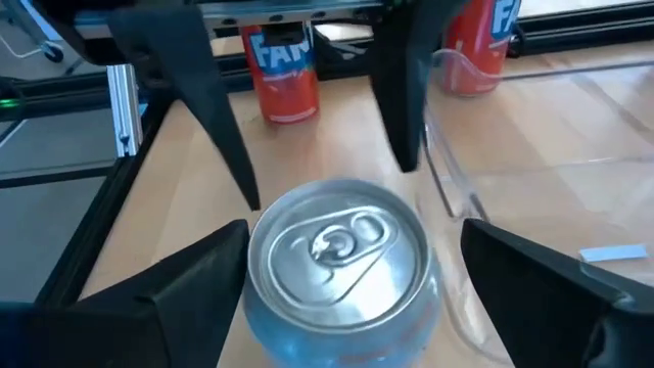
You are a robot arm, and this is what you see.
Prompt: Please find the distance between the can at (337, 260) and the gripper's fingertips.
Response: 1.5 cm

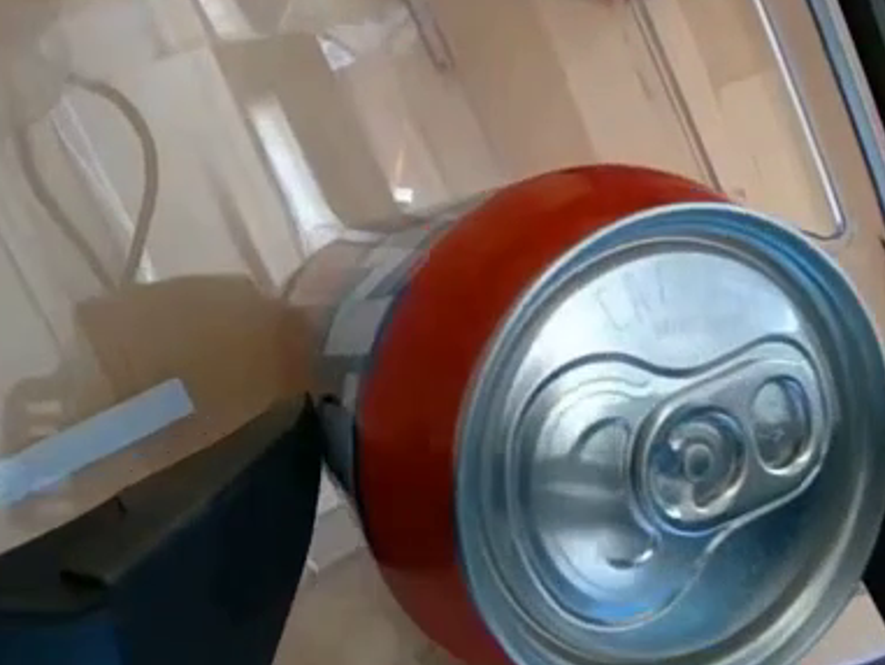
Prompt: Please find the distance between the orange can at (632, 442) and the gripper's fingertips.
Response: 3.0 cm

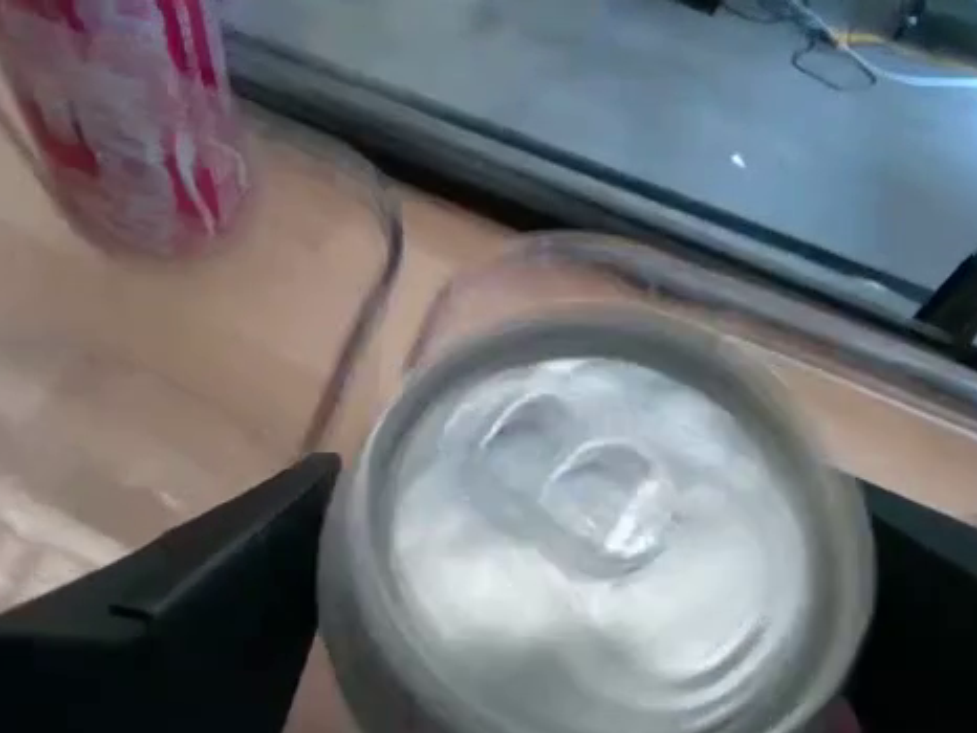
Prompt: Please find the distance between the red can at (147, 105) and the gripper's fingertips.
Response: 18.3 cm

